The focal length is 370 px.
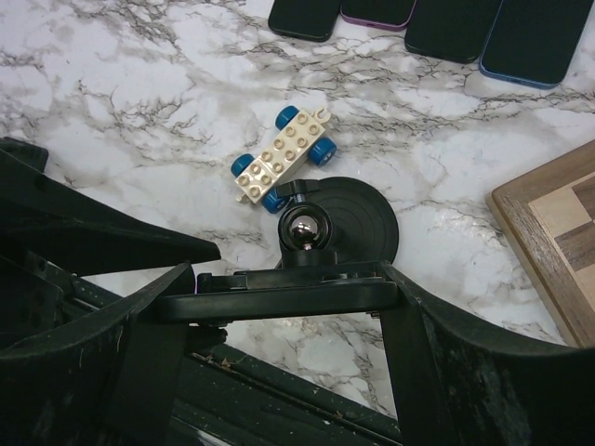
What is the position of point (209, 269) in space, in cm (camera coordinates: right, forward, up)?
(-9.4, 38.0, -4.7)

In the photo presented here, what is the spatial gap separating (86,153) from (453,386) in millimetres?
470

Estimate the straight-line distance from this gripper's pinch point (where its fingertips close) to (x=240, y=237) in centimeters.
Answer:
23.3

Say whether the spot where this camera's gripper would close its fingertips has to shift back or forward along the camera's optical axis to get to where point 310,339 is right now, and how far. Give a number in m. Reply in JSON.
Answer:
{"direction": "forward", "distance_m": 0.201}

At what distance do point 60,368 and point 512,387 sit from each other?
7.5 cm

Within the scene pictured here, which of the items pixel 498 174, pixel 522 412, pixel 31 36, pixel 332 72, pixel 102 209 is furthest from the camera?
pixel 31 36

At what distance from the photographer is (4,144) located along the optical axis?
418 mm

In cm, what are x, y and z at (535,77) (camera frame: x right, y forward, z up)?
(20.6, 31.5, 12.9)

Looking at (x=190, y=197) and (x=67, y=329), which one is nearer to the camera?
(x=67, y=329)

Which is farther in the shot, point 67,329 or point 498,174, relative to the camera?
point 498,174

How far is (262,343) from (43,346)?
305 millimetres

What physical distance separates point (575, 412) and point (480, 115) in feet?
1.102

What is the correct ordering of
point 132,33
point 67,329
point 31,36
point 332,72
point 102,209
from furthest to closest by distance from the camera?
point 31,36, point 132,33, point 332,72, point 102,209, point 67,329

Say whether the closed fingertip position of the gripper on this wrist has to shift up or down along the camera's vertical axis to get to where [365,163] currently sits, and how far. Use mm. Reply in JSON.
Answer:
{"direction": "up", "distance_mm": 79}

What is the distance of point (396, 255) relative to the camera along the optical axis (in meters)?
0.338

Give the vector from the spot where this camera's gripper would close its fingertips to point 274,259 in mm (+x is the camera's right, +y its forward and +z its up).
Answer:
(-19, 216, -15)

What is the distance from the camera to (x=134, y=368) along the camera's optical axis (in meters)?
0.092

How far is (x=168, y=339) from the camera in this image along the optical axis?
0.383 feet

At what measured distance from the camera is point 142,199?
15.98 inches

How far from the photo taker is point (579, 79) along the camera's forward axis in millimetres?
314

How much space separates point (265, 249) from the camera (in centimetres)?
36.8

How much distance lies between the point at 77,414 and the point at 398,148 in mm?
327

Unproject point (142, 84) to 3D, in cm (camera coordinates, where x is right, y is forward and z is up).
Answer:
(-18.2, 41.9, 16.3)

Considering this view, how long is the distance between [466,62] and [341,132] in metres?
0.130

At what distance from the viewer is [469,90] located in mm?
335

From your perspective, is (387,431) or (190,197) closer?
(387,431)

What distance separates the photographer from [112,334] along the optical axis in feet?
0.271
